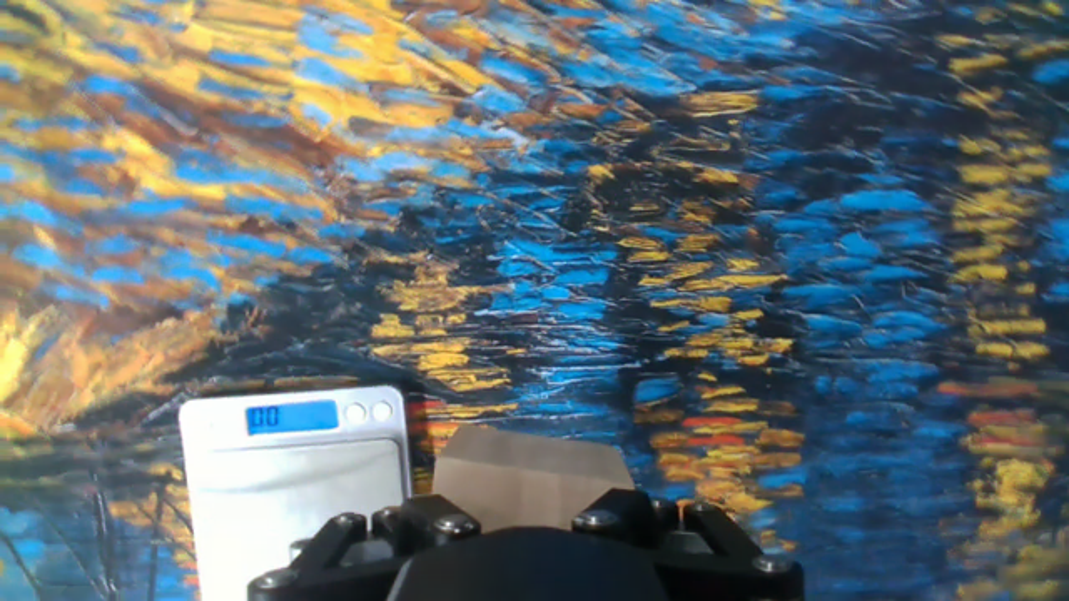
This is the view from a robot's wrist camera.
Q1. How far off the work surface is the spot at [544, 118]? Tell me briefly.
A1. It's 0.0 centimeters up.

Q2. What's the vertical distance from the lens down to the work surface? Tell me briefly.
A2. It's 35.3 centimeters up.

